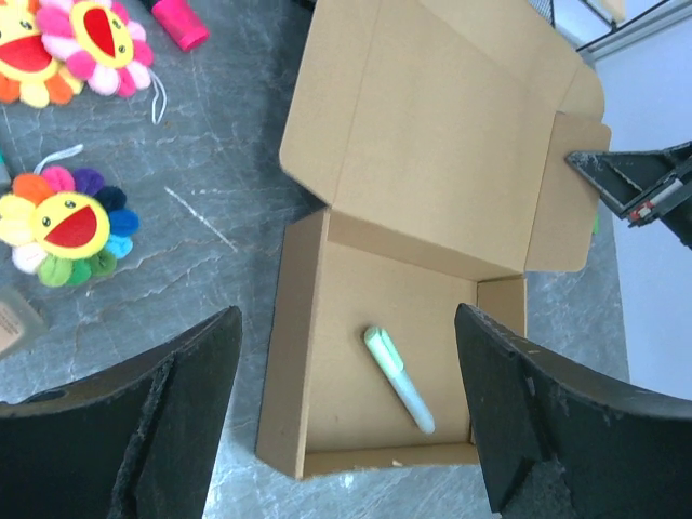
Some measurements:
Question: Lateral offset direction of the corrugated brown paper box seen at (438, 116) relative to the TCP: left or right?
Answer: Looks like right.

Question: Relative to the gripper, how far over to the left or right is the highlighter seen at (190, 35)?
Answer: Estimate: 12 cm to the left.

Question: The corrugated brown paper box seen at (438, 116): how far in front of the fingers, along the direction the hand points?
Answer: The corrugated brown paper box seen at (438, 116) is 23 cm ahead.

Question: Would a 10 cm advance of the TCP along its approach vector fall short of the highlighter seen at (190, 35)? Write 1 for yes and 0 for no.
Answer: 1

